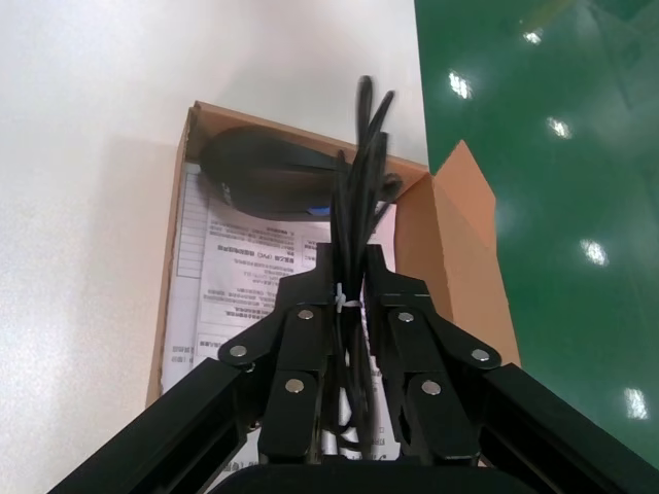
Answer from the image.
(1) What's the 3D distance the spot at pixel (319, 279) to the black mouse @ (276, 185)? Measure in inches. Answer in JSON.
Solution: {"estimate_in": 5.5}
(2) What's the 3D distance the spot at pixel (81, 392) to the spot at pixel (302, 448)? Measure in inches. Answer in JSON.
Solution: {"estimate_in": 8.0}
(3) What's the 3D distance the spot at pixel (67, 193) to the spot at pixel (436, 222)? Measure in inches. Answer in JSON.
Solution: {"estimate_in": 9.3}
(4) What's the 3D distance the spot at pixel (428, 209) to the spot at pixel (299, 173)? Measure in inches. Answer in JSON.
Solution: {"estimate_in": 4.4}
(5) Is the spot at pixel (319, 279) more in the foreground than the black mouse @ (276, 185)? Answer in JSON.
Solution: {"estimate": true}
